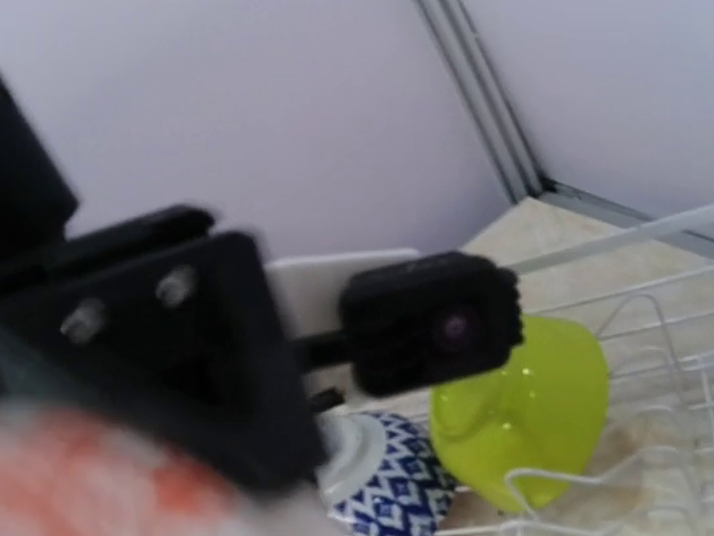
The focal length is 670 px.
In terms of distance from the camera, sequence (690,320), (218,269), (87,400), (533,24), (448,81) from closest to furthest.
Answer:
1. (87,400)
2. (218,269)
3. (690,320)
4. (533,24)
5. (448,81)

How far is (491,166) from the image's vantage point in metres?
0.704

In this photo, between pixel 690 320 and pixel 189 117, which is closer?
pixel 690 320

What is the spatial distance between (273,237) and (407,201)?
0.144m

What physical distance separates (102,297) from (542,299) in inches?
17.63

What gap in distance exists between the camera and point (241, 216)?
0.613 meters

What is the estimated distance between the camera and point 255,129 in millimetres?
599

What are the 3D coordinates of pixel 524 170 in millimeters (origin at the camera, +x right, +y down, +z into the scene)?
(176, -104, 697)

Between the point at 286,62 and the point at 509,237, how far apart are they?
263 millimetres

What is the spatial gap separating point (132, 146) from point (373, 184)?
0.233 metres

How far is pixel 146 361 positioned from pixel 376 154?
21.07 inches

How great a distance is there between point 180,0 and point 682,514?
530mm

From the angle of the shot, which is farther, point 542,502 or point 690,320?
point 690,320

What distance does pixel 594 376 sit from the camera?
32.5 centimetres

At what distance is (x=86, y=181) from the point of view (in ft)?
1.798

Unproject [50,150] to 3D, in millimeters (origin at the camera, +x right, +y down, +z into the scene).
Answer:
(-254, -98, 529)

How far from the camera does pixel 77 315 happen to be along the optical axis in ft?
0.421

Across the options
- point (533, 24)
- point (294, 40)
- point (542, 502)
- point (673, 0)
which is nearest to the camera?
point (542, 502)

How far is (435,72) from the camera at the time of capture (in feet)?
2.161

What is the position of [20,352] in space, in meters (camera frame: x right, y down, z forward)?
(-0.061, 0.015, 0.114)

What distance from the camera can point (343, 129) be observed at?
0.633 metres

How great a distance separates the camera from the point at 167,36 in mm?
546

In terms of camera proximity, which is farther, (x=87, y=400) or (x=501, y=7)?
(x=501, y=7)
